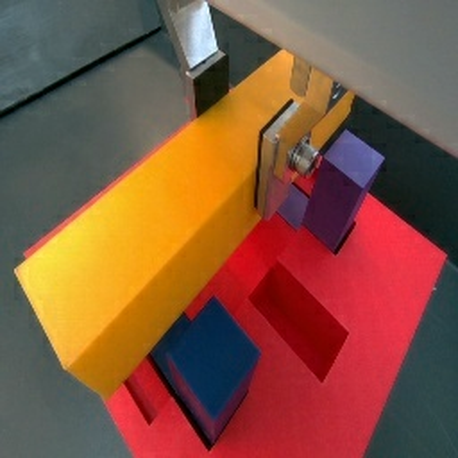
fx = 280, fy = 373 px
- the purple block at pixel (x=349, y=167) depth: 17.7 cm
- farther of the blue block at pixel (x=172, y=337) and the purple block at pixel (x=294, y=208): the purple block
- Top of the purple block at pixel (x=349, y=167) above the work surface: 10.9 cm
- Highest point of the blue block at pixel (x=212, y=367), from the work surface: 11.1 cm
